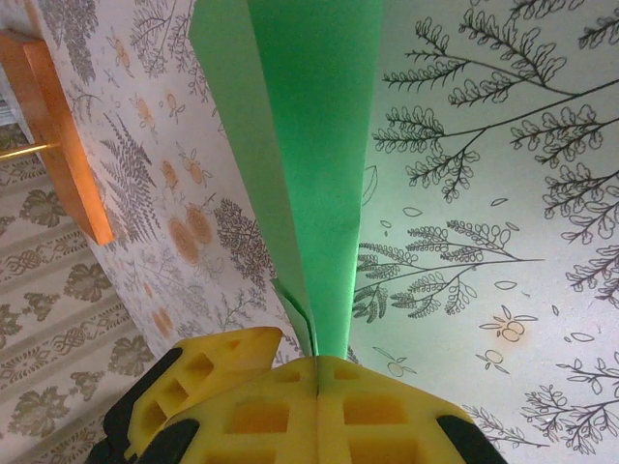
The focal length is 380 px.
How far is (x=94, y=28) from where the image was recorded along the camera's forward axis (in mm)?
245

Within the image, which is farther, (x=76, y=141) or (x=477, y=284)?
(x=76, y=141)

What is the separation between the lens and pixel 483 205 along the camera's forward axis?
0.362ft

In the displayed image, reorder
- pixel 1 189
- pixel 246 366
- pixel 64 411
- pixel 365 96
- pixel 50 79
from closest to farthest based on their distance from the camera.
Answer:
pixel 365 96, pixel 246 366, pixel 50 79, pixel 64 411, pixel 1 189

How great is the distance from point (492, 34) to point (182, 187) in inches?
8.14

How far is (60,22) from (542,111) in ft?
1.102

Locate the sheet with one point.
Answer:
(311, 145)

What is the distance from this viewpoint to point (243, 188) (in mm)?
198

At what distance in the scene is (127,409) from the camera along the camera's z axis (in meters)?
0.143

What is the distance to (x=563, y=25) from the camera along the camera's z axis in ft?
0.265

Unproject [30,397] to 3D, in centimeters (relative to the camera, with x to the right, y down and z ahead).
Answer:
(-40.9, 24.1, 54.1)

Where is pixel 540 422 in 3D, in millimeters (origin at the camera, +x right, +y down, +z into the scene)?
(78, 66, 128)

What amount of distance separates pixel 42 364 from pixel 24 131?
0.355 m

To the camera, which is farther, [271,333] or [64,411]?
[64,411]

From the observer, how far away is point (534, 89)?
0.089 m

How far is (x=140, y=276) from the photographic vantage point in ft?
1.402

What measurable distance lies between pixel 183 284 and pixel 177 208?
9.1cm

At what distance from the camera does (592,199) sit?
90mm
